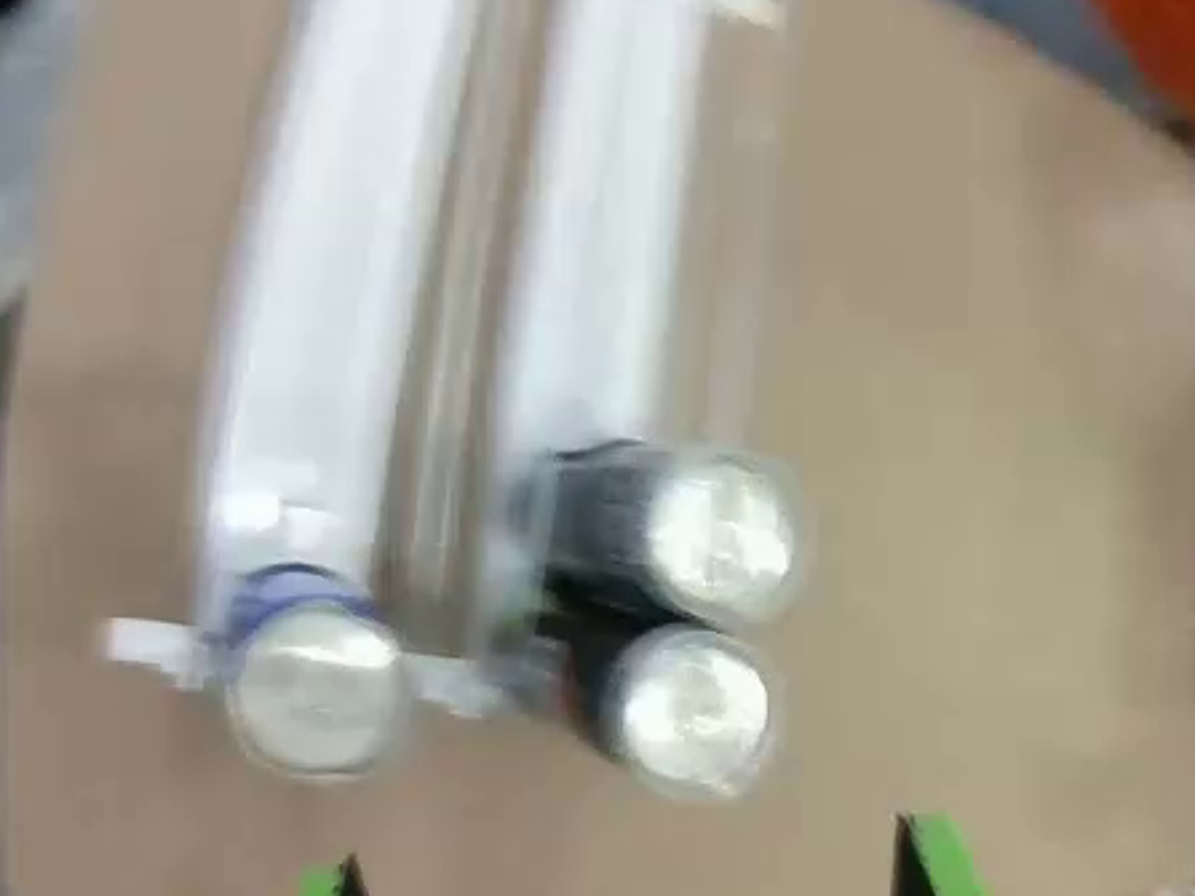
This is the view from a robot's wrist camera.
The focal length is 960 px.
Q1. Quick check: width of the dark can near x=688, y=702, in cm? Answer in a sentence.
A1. Width-wise, the dark can near x=688, y=702 comes in at 4.9 centimeters.

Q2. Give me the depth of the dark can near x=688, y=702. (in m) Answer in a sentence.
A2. Seen from the camera, the dark can near x=688, y=702 lies at a depth of 0.300 meters.

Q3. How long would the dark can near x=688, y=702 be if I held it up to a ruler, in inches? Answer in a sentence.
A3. The physical length of the dark can near x=688, y=702 comes to roughly 2.9 inches.

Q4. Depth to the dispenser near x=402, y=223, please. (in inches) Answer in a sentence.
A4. The dispenser near x=402, y=223 sits 15.1 inches from the camera.

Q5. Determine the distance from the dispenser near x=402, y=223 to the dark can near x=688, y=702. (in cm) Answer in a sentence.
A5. A straight line from the dispenser near x=402, y=223 to the dark can near x=688, y=702 would be 23.6 centimeters long.

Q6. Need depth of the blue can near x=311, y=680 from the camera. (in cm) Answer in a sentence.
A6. The blue can near x=311, y=680 has a depth from the camera of 25.5 centimeters.

